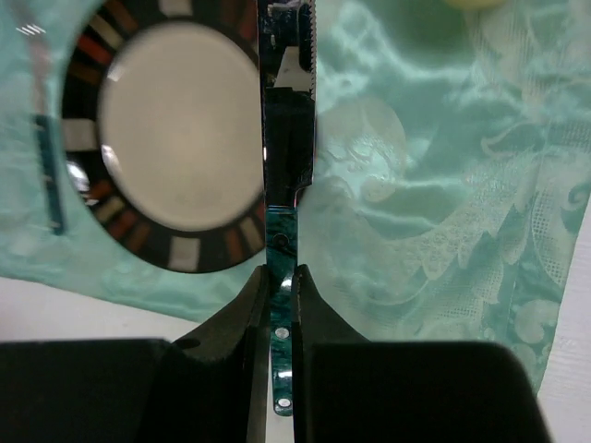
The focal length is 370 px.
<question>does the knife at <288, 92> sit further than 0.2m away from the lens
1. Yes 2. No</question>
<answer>2.</answer>
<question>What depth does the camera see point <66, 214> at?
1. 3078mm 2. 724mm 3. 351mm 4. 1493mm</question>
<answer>3.</answer>
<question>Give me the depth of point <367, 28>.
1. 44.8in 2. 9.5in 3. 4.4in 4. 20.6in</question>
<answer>2.</answer>
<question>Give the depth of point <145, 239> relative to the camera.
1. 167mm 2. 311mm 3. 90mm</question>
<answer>2.</answer>
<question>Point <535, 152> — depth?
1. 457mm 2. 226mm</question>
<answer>2.</answer>
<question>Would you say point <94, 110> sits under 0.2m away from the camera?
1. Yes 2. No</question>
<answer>2.</answer>
